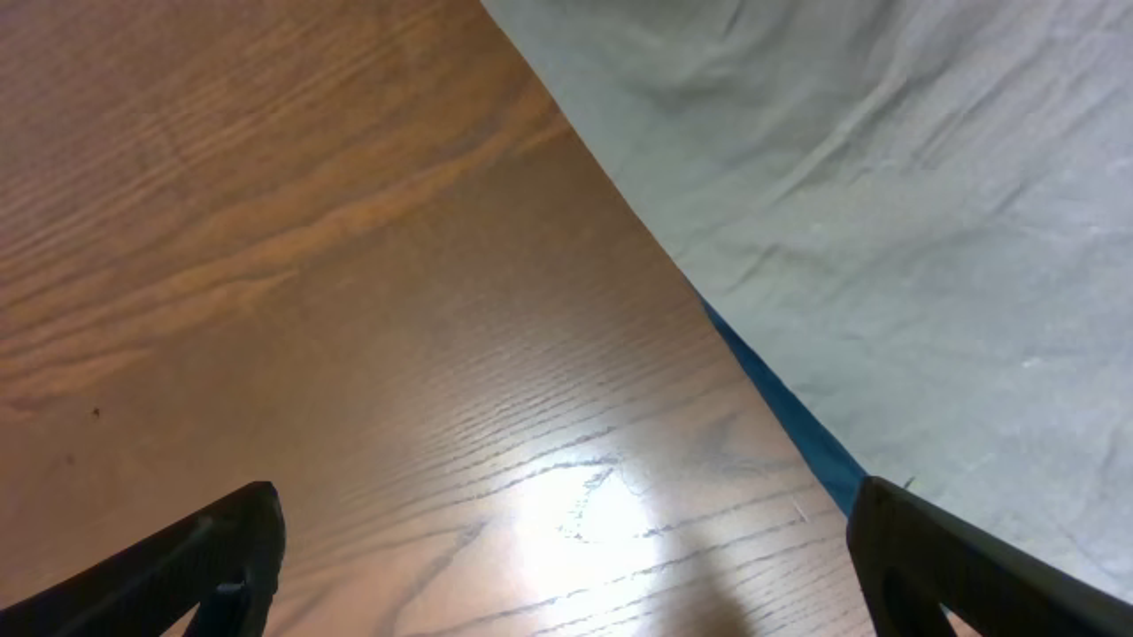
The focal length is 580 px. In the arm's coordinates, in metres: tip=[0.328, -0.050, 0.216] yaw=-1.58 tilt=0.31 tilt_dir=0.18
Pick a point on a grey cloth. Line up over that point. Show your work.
Grey cloth: pixel (863, 151)
Where the gripper would land: (589, 328)
Error right in the image: about 0.139 m
Error up in the image: about 0.094 m
Image right, in the arm's axes = (cos(yaw), sin(yaw)) = (cos(-1.58), sin(-1.58)) = (-0.009, -1.000)
Image up, in the arm's axes = (-sin(yaw), cos(yaw)) = (1.000, -0.009)
Move = error right * image right + error up * image up = 0.139 * (-0.009, -1.000) + 0.094 * (1.000, -0.009) = (0.093, -0.140) m
Target = tip + move = (0.328, -0.050) + (0.093, -0.140) = (0.421, -0.190) m
Length of the move = sqrt(0.093^2 + (-0.140)^2) = 0.168 m
Lined up to begin with (within 0.02 m)? 0.168 >= 0.02, so no
